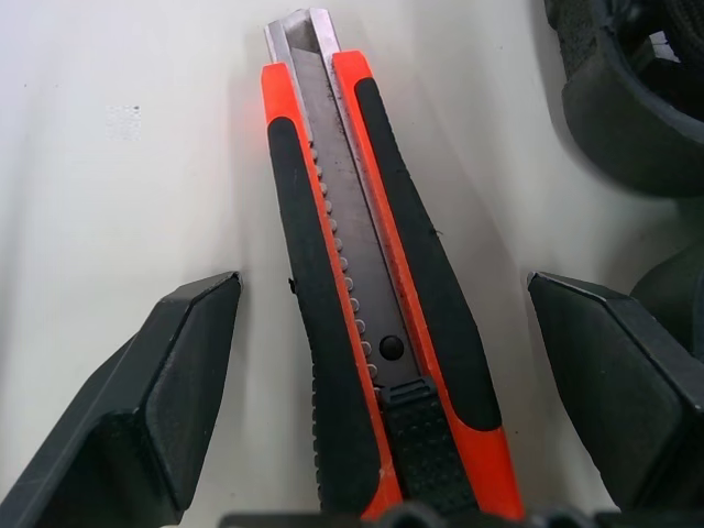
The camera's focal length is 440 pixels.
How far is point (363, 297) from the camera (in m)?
0.09
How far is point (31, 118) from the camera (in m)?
0.11
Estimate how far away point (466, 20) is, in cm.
11.9
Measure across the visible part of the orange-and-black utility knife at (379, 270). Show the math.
Actual size ≈ 3.2 cm
Endpoints: (294, 291), (445, 255)
Apparent size = √((445 − 294)² + (291 − 255)²) = 155 px
